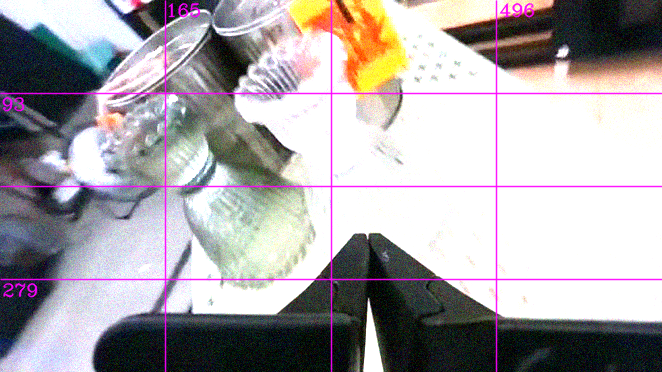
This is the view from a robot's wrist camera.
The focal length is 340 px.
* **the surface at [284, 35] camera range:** 14.7 cm
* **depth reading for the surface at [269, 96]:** 12.1 cm
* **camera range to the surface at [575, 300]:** 11.3 cm
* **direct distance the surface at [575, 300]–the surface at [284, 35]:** 15.2 cm
